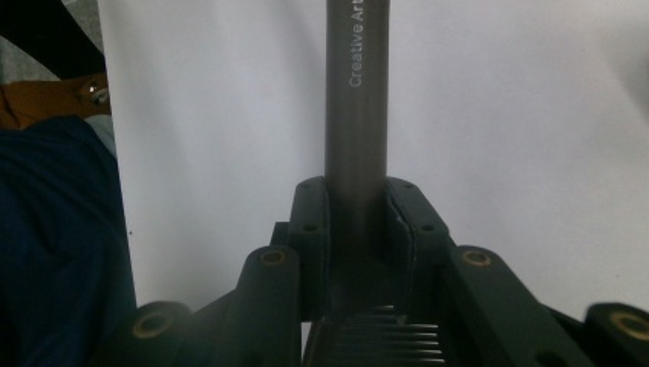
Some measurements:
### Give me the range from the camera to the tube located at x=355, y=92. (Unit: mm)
76mm

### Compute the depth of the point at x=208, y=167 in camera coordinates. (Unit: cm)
19.1cm

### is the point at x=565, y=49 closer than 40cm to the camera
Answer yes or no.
yes

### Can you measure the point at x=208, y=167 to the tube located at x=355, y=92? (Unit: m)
0.137m

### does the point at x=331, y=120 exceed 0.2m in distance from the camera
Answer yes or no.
no

